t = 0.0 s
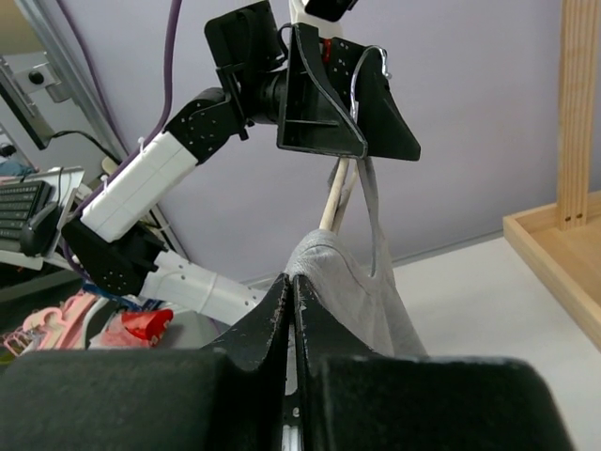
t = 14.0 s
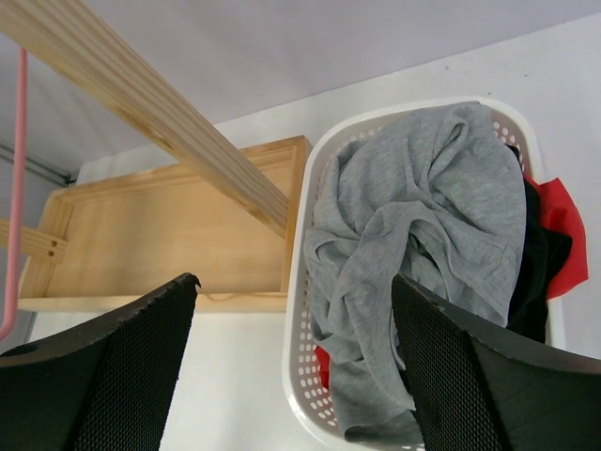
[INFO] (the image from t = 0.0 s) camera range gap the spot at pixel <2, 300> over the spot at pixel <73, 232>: 245 centimeters
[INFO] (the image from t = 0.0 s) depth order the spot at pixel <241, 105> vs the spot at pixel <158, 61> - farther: the spot at pixel <158, 61>
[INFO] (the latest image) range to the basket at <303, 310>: 39 centimeters
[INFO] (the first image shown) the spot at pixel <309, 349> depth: 8 centimeters
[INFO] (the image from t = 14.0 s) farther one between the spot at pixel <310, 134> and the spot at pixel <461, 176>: the spot at pixel <310, 134>
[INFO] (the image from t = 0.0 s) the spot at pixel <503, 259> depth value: 71 centimeters
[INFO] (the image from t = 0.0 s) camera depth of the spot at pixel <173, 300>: 53 centimeters
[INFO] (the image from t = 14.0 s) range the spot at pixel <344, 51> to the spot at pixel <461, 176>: 33 centimeters
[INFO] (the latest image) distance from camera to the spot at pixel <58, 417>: 6 centimeters
